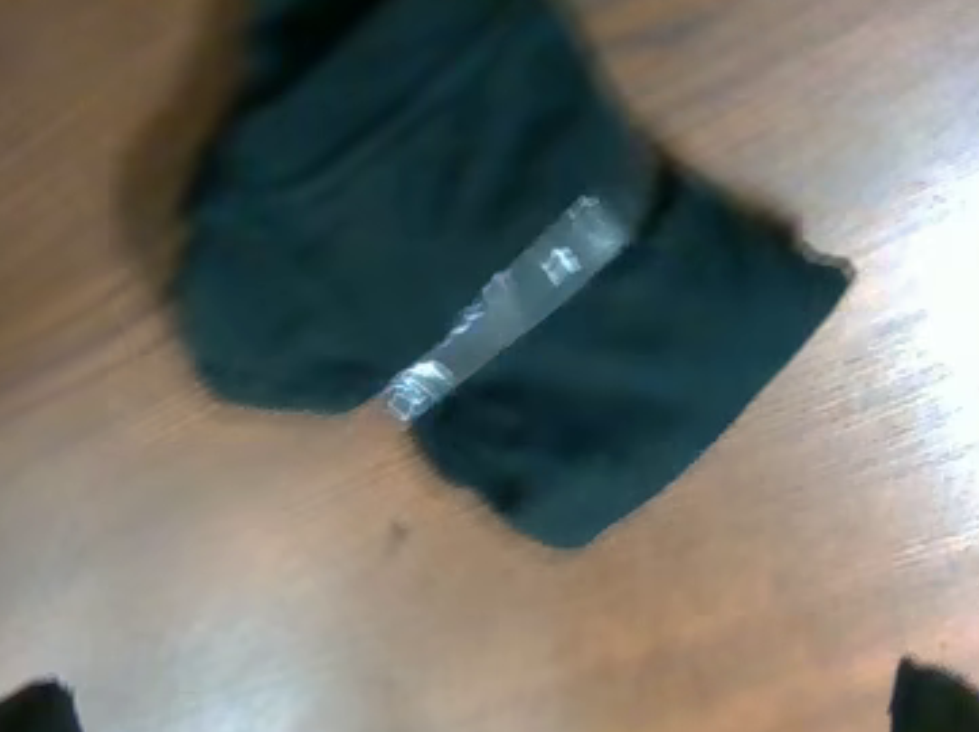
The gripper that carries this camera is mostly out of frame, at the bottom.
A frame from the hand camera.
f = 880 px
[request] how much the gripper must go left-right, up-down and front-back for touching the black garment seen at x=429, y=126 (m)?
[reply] Travel 0.01 meters to the left, 0.05 meters up and 0.14 meters forward.
